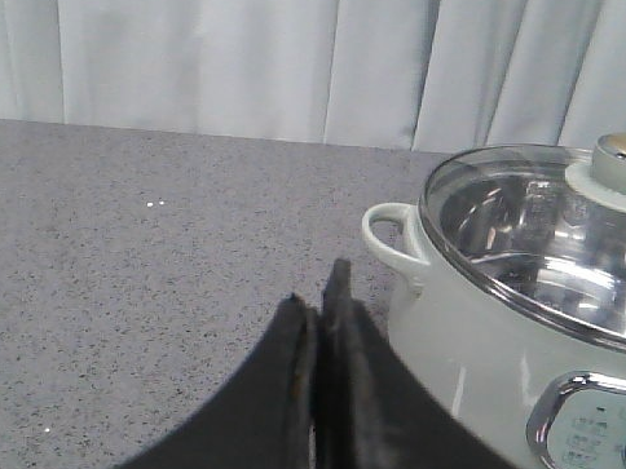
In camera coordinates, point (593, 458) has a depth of 32.7 cm.
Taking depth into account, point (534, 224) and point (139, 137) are 48.2 cm apart.
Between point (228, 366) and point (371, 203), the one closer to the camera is point (228, 366).
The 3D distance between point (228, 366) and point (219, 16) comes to 42.6 cm.
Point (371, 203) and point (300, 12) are 23.3 cm apart.
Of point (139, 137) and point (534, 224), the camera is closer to point (534, 224).
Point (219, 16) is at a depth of 71.0 cm.
